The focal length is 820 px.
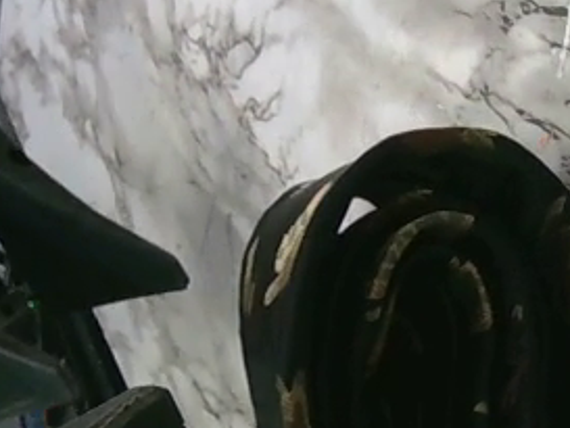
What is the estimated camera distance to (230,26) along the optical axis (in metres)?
0.36

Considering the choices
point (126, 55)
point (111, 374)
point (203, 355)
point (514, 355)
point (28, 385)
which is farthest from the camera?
point (111, 374)

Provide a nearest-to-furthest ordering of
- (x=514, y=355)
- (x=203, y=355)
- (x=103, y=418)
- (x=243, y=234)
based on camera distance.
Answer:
(x=103, y=418) < (x=514, y=355) < (x=243, y=234) < (x=203, y=355)

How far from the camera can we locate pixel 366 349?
178mm

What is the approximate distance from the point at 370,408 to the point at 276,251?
4.2cm

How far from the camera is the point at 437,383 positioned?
0.19 metres

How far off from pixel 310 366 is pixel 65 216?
179 mm

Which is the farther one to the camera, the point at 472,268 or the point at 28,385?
the point at 28,385

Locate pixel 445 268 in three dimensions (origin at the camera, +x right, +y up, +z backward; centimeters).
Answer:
(3.7, -1.2, -18.7)

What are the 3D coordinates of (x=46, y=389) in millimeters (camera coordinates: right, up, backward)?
(-72, -54, -262)

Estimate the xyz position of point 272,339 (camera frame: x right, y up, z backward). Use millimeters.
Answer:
(-2, -27, -177)

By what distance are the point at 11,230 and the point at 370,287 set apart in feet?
0.66

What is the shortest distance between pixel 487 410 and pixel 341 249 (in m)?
0.05

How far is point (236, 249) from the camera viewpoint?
35.7 cm

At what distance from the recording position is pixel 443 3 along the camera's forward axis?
0.790ft

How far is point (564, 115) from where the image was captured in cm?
20.0

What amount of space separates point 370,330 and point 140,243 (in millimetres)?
156

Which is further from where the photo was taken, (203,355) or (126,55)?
(126,55)

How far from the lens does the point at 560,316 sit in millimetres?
185

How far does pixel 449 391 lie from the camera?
7.47 inches

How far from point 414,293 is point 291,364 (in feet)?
0.14

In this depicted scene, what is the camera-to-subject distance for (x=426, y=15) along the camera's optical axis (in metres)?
0.25
